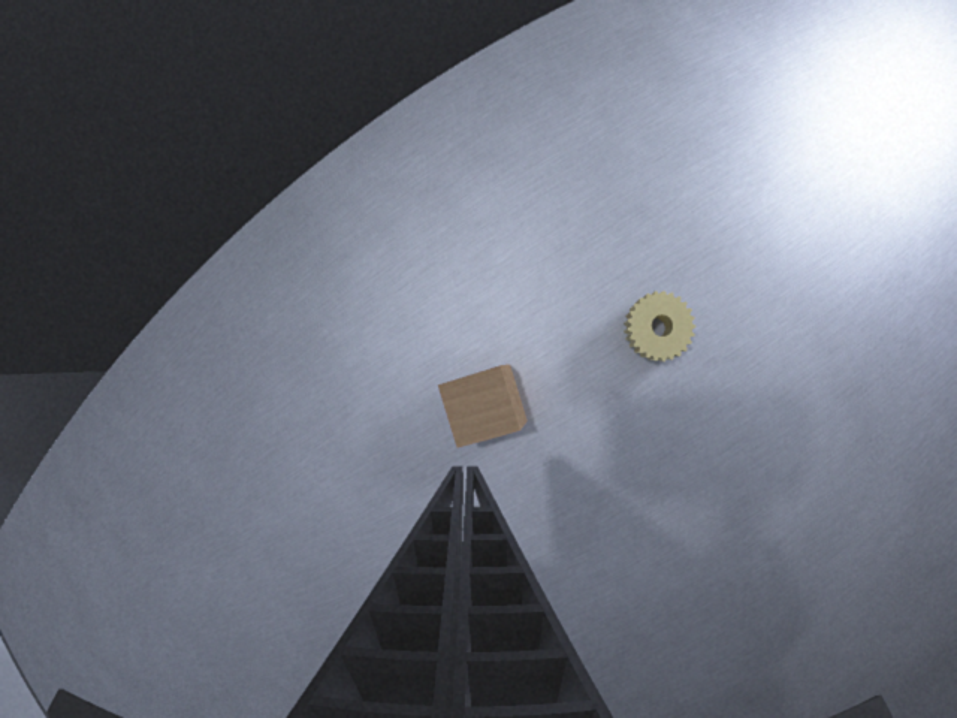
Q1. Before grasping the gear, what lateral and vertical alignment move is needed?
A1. right by 0.077 m, up by 0.013 m

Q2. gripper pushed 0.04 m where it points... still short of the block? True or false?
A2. true

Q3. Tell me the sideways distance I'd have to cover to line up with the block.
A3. right by 0.005 m

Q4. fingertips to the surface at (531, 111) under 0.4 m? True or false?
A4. true

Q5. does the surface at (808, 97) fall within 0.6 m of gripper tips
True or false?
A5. true

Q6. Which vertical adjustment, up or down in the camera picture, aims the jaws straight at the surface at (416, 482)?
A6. down

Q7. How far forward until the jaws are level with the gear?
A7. 0.072 m

